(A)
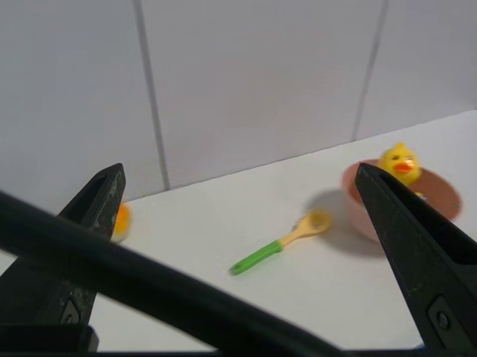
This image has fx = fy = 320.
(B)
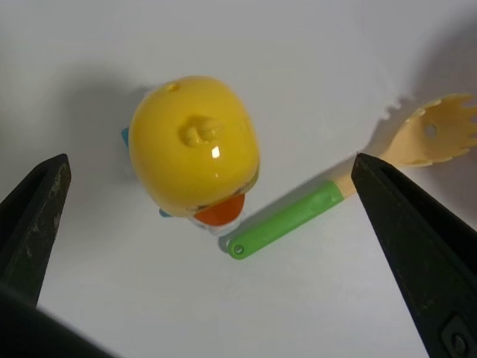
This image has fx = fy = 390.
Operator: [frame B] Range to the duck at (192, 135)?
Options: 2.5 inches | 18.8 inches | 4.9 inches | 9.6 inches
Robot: 4.9 inches
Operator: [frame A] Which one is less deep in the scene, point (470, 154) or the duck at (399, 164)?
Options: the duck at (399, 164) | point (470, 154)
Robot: the duck at (399, 164)
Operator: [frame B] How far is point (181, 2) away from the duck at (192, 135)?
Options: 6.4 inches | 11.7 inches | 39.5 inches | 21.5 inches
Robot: 6.4 inches
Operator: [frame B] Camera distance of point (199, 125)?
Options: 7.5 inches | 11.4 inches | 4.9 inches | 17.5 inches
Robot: 4.9 inches
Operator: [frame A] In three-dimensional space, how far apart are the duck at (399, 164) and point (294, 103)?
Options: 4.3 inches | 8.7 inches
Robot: 8.7 inches
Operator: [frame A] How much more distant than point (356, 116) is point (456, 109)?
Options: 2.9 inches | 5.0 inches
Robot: 5.0 inches
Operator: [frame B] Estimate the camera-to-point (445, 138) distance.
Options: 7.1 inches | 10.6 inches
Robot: 10.6 inches
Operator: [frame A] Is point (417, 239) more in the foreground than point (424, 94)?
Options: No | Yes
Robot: Yes
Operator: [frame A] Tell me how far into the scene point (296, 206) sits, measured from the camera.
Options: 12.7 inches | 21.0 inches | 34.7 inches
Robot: 21.0 inches
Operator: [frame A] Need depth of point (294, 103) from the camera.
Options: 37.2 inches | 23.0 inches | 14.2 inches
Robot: 23.0 inches
